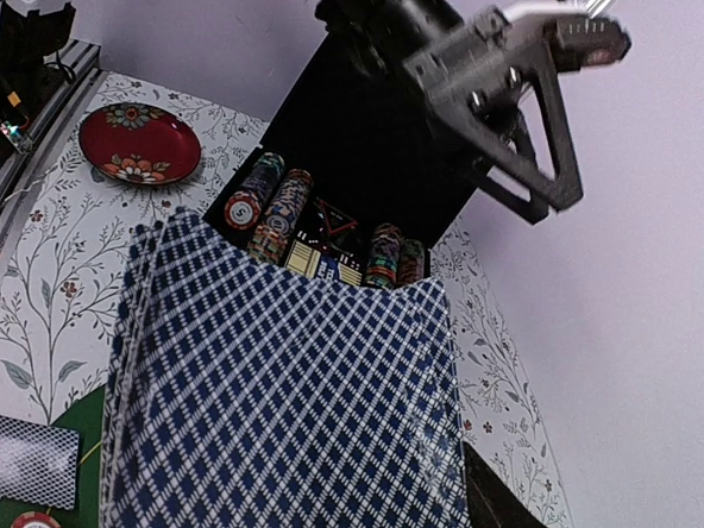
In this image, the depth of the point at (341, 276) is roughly 46.5cm.
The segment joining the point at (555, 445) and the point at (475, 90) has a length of 56.8cm.
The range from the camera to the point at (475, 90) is 16.0cm.
